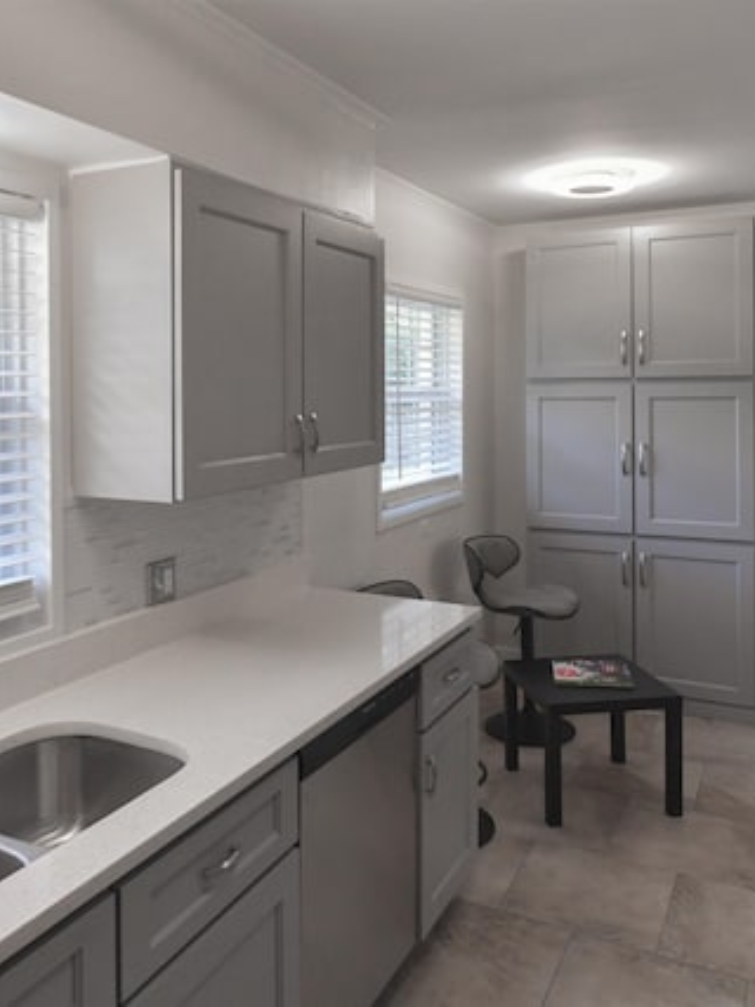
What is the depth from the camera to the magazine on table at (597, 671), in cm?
356.4
